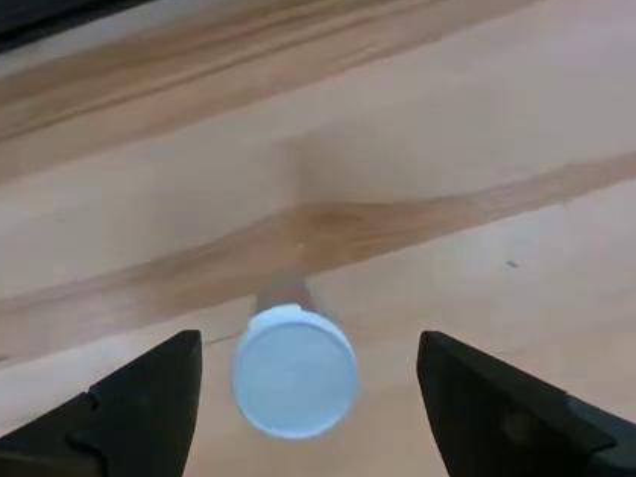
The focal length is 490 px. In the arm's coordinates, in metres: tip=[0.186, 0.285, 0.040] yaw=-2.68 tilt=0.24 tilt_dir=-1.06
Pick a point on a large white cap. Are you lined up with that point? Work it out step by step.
Large white cap: pixel (293, 374)
Where the gripper would land: (320, 355)
Gap right in the picture ≈ -0.007 m
Gap up in the picture ≈ 0.000 m
Picture right, in the arm's axes = (cos(yaw), sin(yaw)) = (cos(-2.68), sin(-2.68)) = (-0.895, -0.445)
Picture up, in the arm's axes = (-sin(yaw), cos(yaw)) = (0.445, -0.895)
Move = gap right × picture right + gap up × picture up = -0.007 × (-0.895, -0.445) + 0.000 × (0.445, -0.895) = (0.006, 0.003) m
Goal = tip + move = (0.186, 0.285) + (0.006, 0.003) = (0.192, 0.288) m
Length of the move = √(0.006² + 0.003²) = 0.007 m
Lined up (within 0.02 m)? 0.007 < 0.02, so yes
